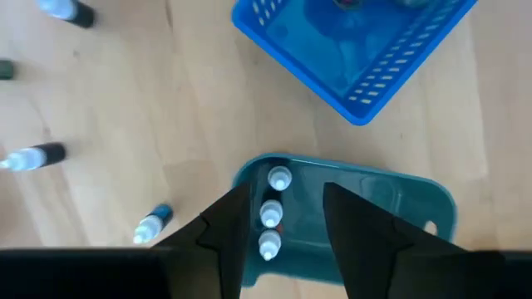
[request] Would turning the camera left swing it away from or toward the blue basket located at (366,75)?
[reply] Away from.
[request] Would the loose bottle located at (154,223) sit on the right once the photo is rotated through 180 degrees?
[reply] Yes.
[request] Should a centred tool travel away from or towards the left side of the frame to grab the loose bottle located at (154,223)?
[reply] Towards.
[request] If one arm comes in from the left edge of the photo and another from the right, which arm is farther from the blue basket located at (366,75), left or right?
[reply] Left.
